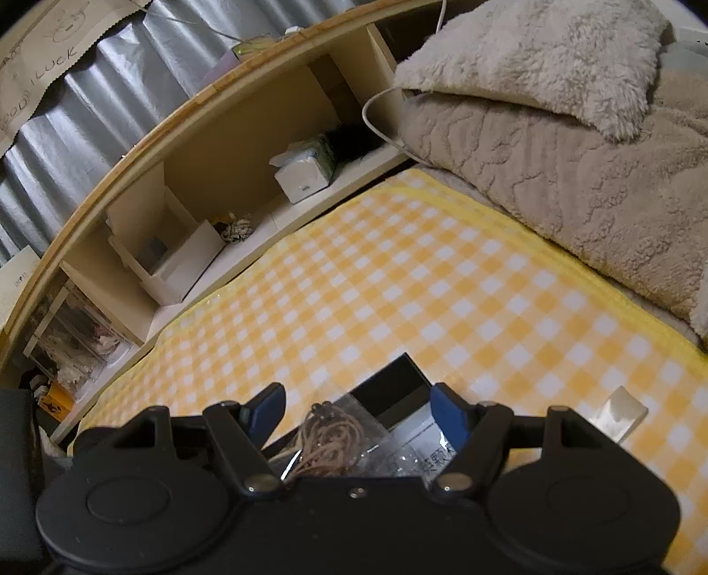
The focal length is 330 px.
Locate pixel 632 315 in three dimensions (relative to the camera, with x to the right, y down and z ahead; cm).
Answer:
(24.3, 0.7, 22.0)

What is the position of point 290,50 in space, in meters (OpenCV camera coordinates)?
(-0.112, -0.410, 0.398)

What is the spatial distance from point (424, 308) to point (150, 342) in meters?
0.55

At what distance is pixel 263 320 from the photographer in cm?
45.5

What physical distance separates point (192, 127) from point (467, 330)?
1.762ft

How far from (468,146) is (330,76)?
0.49 meters

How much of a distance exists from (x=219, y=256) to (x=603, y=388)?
688mm

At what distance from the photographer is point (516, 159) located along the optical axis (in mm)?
313

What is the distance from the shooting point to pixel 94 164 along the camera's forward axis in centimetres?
59.7

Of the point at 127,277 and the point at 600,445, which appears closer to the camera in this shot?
the point at 600,445

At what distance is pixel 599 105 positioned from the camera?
212 millimetres

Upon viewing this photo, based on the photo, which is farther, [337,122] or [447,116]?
[337,122]

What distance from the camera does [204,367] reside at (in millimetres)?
455

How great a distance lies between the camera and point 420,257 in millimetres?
392

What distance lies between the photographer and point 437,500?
52mm

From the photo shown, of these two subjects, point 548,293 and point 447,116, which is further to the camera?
point 447,116

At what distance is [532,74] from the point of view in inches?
9.87

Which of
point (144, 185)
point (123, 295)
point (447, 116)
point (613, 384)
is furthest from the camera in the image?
point (123, 295)

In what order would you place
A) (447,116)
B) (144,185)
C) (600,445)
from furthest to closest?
(144,185)
(447,116)
(600,445)

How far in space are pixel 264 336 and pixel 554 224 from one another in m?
0.38

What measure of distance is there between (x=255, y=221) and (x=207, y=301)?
22.0 cm

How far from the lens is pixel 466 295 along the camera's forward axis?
325 mm

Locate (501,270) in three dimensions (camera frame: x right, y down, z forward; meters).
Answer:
(0.148, -0.038, 0.322)
